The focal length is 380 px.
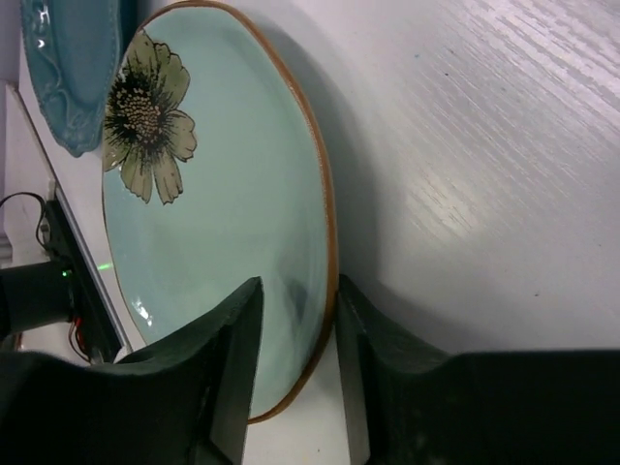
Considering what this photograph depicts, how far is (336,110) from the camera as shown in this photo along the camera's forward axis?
13.7 centimetres

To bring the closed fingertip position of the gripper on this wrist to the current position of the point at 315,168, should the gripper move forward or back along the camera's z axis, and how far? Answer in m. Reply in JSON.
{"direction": "back", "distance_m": 0.022}

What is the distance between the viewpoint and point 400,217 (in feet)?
0.41

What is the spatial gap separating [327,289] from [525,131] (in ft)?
0.24

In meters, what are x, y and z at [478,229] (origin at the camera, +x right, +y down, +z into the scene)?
(0.048, -0.002, 0.109)

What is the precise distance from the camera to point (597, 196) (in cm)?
8.9

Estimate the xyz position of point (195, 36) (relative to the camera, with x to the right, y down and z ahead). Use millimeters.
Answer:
(-50, -86, 164)

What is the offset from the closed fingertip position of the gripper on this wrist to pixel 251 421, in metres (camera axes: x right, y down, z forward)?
(-0.022, 0.065, 0.024)

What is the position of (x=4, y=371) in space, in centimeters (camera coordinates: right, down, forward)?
(-2.8, 1.2, 3.4)

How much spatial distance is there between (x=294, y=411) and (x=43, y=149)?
42.4 centimetres

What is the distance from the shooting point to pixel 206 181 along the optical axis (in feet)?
0.62

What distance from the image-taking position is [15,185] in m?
0.53

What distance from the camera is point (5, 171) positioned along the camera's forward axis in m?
0.56

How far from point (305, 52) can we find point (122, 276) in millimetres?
189

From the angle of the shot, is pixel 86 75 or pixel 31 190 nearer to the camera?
pixel 86 75

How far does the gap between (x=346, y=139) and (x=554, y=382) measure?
4.49 inches

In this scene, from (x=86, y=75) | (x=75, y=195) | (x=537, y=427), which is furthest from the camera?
(x=75, y=195)

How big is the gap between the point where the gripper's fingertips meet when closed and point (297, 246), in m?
0.01

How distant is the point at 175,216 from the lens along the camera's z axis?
21.3 cm

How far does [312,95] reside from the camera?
14.4 cm

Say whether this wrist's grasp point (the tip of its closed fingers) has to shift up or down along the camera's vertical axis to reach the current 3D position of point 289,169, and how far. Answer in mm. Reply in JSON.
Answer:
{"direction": "up", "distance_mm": 44}

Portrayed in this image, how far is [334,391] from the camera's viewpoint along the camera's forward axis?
16.0cm

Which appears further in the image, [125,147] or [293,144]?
[125,147]

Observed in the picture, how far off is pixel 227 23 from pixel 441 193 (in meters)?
0.10

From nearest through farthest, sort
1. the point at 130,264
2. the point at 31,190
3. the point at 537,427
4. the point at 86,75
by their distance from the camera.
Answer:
the point at 537,427, the point at 130,264, the point at 86,75, the point at 31,190

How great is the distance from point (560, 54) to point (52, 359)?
11.3cm

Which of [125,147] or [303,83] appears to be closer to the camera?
[303,83]
